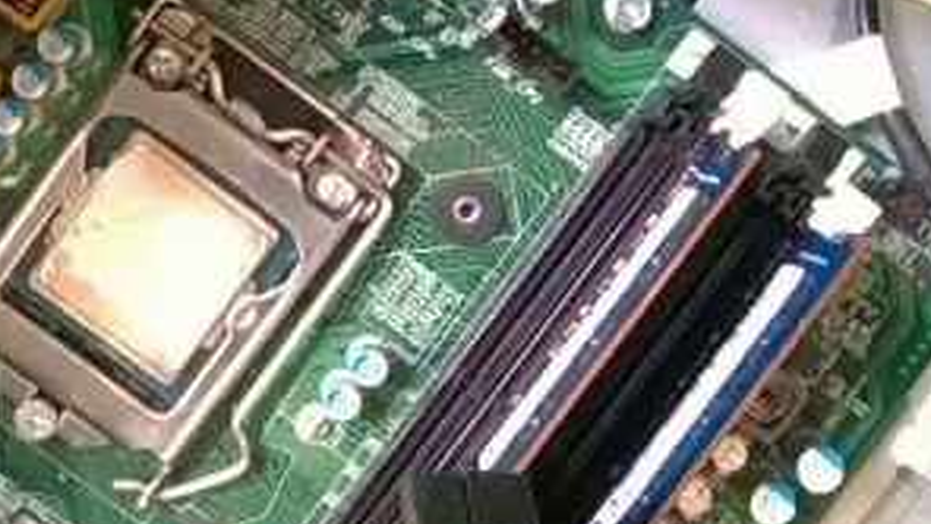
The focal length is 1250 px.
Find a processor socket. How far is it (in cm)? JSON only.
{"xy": [159, 276], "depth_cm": 20.8}
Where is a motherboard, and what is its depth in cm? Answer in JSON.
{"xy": [74, 149], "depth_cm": 20.9}
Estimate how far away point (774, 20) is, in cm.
22.0
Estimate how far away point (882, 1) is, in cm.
22.0
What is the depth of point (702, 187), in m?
0.19
